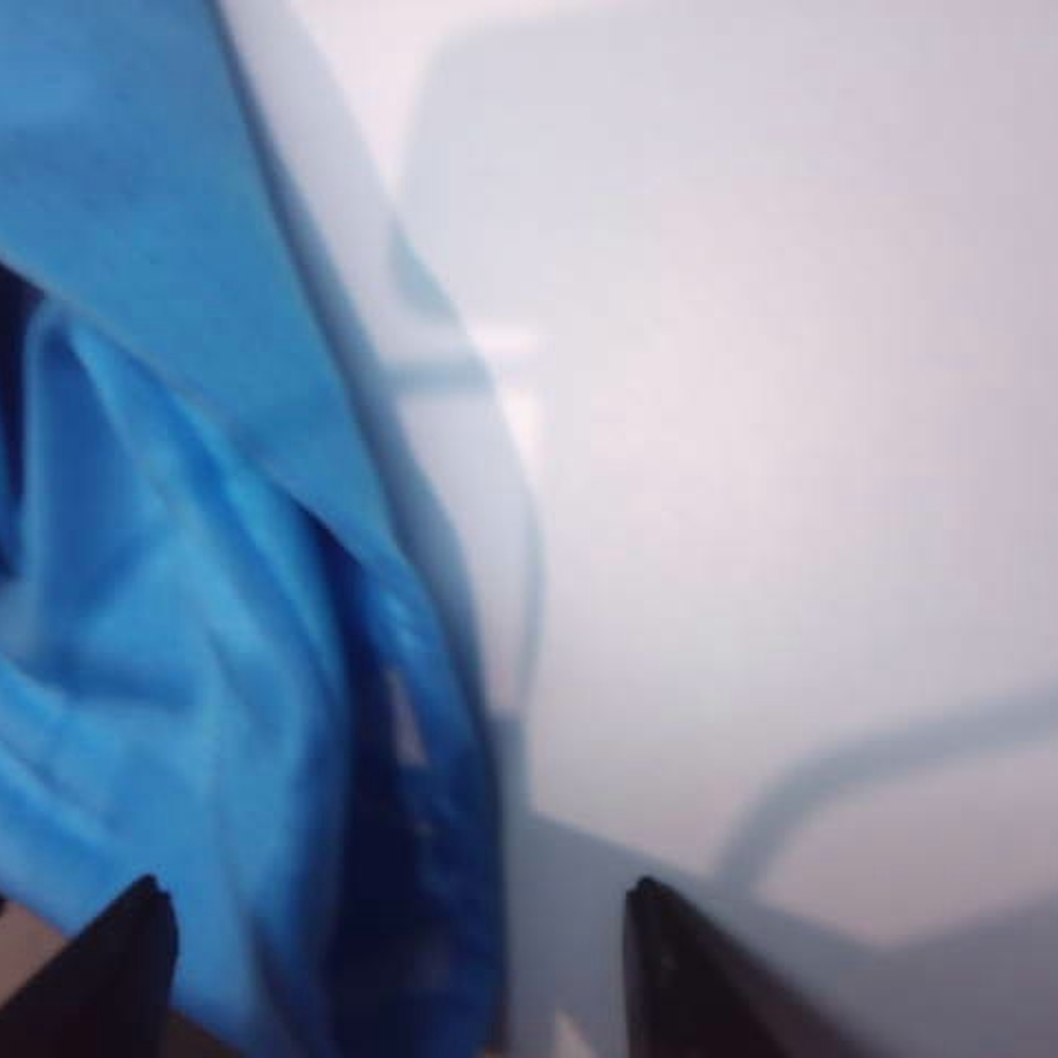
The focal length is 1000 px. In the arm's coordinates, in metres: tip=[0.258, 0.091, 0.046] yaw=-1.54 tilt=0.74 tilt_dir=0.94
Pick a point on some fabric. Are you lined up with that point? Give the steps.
Fabric: pixel (173, 671)
Going straight down, the gripper lands at: (565, 819)
Error right in the image ≈ -0.068 m
Error up in the image ≈ 0.007 m
Image right, in the arm's axes = (cos(yaw), sin(yaw)) = (cos(-1.54), sin(-1.54)) = (0.031, -1.000)
Image up, in the arm's axes = (-sin(yaw), cos(yaw)) = (1.000, 0.031)
Move = error right * image right + error up * image up = -0.068 * (0.031, -1.000) + 0.007 * (1.000, 0.031) = (0.005, 0.068) m
New position = tip + move = (0.258, 0.091) + (0.005, 0.068) = (0.263, 0.159) m
Length of the move = sqrt(0.005^2 + 0.068^2) = 0.068 m
Lined up (within 0.02 m)? 0.068 >= 0.02, so no
